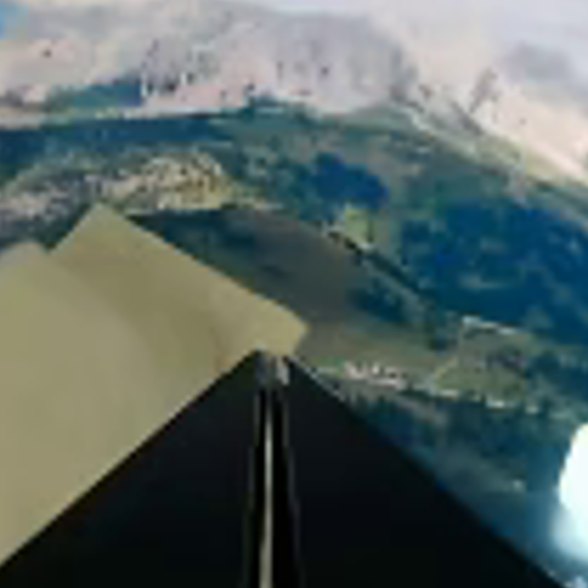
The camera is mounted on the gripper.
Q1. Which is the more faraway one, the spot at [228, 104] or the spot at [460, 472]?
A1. Of the two, the spot at [228, 104] and the spot at [460, 472], the farther is the spot at [228, 104].

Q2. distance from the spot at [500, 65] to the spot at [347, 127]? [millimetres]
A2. The 3D distance between the spot at [500, 65] and the spot at [347, 127] comes to 90 millimeters.

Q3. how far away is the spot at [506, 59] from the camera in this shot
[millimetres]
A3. Relative to the camera, the spot at [506, 59] sits at a depth of 705 millimeters.

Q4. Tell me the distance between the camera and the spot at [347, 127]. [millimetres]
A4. Along the camera's viewing axis, the spot at [347, 127] is 697 millimeters out.

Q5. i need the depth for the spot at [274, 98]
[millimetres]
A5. Seen from the camera, the spot at [274, 98] lies at a depth of 716 millimeters.

